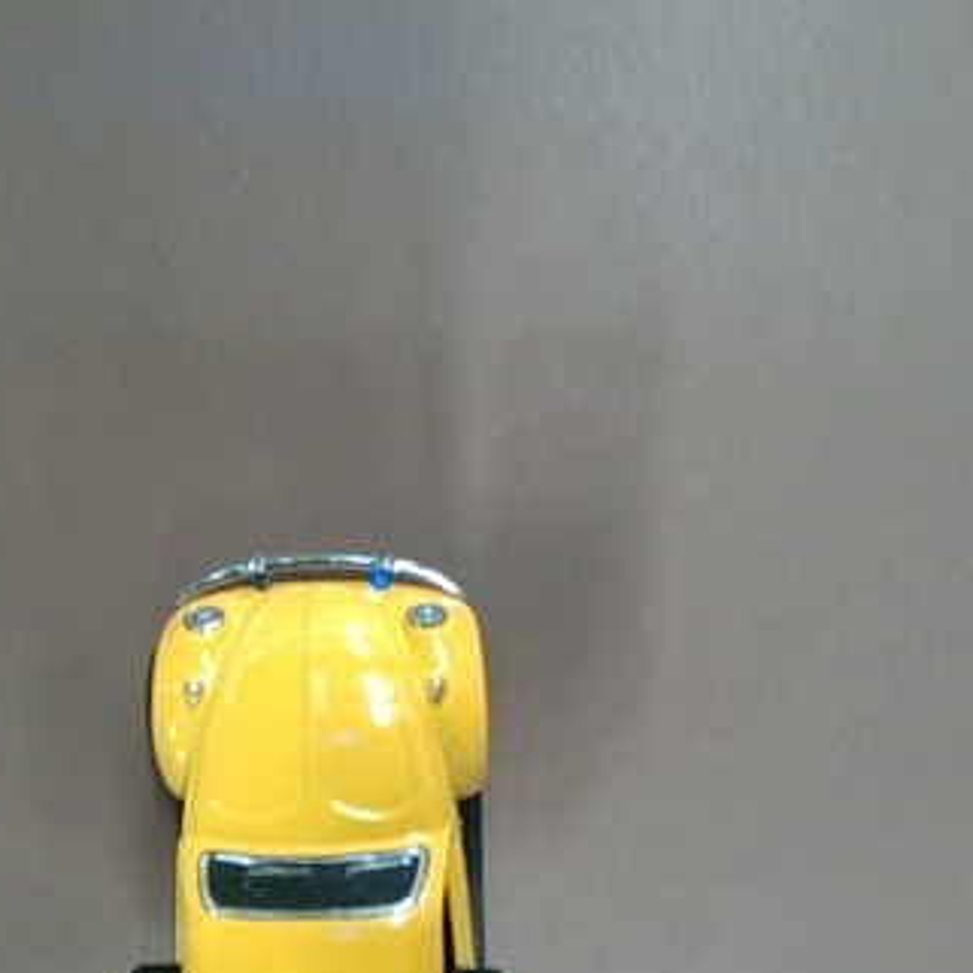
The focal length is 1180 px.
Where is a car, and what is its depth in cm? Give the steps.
Pixel: (322, 907)
Edges: (177, 930), (480, 930)
Span in pixels = 480 - 177 = 303 px
True span: about 4.0 cm
Depth = focal length * true span / span in pixels = 1180 * 4.0 / 303 = 15.6 cm
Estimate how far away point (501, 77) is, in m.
0.172
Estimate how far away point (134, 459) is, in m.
0.178
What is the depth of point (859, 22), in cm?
17.1
